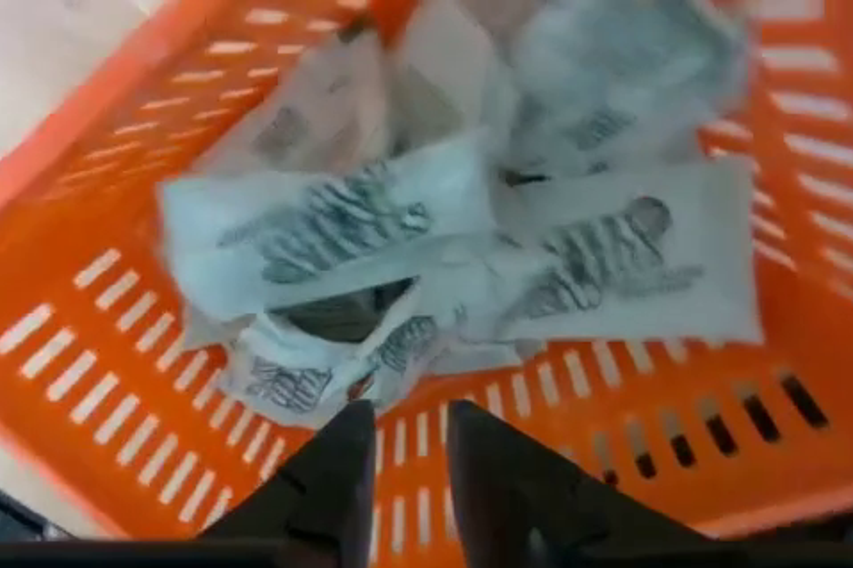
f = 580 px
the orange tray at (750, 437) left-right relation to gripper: Right.
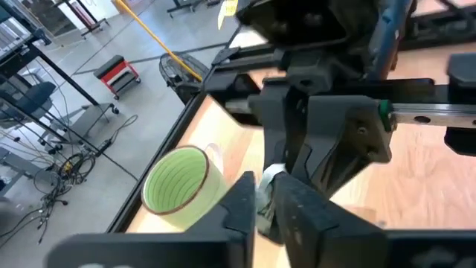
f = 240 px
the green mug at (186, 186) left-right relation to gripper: Left.
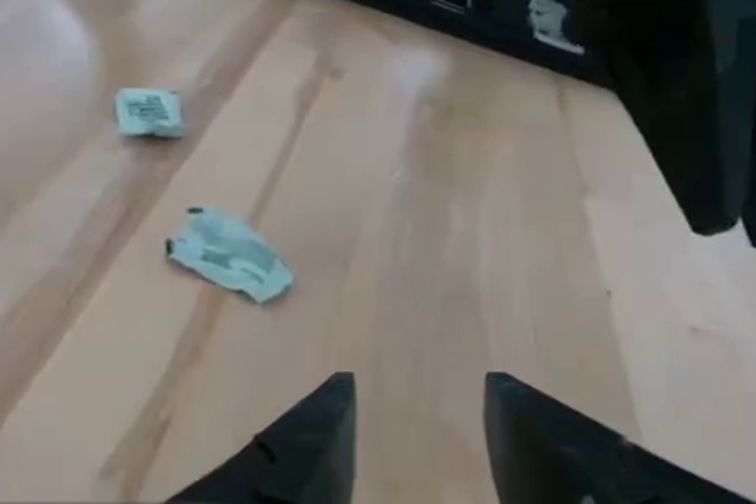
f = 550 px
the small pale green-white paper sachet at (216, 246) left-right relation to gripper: Left.
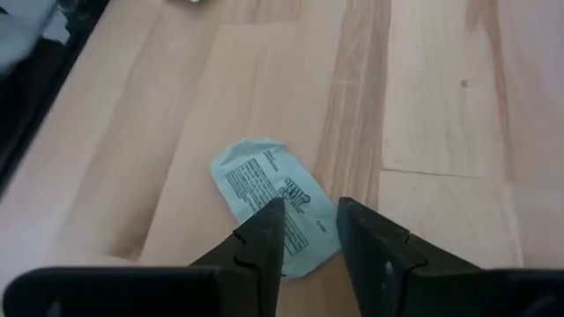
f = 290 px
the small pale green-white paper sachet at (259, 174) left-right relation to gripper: Left.
